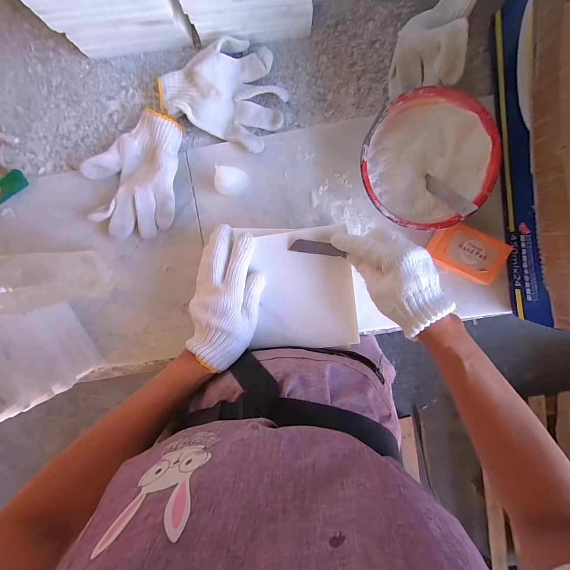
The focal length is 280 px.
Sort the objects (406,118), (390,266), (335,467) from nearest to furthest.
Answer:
(335,467)
(390,266)
(406,118)

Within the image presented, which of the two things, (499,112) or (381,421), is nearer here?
(381,421)

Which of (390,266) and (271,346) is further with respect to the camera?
(271,346)

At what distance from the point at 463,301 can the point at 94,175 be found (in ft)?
1.855

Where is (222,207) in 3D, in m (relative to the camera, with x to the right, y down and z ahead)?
(-0.093, -0.115, 0.413)

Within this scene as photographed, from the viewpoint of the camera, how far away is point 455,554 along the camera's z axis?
141 millimetres

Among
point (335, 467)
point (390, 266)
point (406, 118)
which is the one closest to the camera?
point (335, 467)

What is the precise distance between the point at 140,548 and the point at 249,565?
0.053 meters

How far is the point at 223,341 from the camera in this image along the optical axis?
32.2 centimetres

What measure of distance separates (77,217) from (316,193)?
0.356 m

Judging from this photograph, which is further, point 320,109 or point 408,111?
point 320,109

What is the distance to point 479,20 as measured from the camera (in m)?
0.371

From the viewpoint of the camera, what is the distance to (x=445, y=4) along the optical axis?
0.350m

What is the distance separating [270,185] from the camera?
405 millimetres

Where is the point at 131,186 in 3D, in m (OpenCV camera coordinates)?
(-0.210, -0.134, 0.383)

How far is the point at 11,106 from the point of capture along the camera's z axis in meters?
0.412

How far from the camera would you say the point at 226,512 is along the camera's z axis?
0.504ft

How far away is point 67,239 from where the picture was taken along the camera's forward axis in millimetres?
422

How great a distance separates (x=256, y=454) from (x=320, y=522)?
55mm

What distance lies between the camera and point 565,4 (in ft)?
0.876

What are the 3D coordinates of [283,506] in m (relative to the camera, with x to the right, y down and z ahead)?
(-0.001, 0.128, 0.161)

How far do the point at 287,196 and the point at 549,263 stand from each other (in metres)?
0.333

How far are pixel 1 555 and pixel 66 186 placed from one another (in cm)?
41.9
